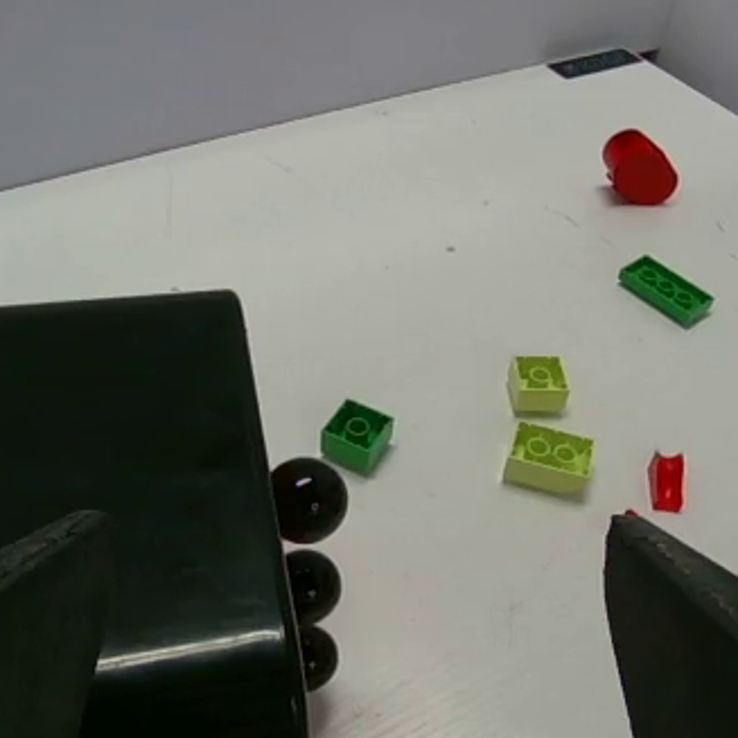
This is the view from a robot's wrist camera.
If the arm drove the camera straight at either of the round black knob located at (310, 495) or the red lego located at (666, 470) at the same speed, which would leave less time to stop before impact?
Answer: the round black knob
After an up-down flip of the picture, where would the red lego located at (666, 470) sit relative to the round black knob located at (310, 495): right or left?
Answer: right
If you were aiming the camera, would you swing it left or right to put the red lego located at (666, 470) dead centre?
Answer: right
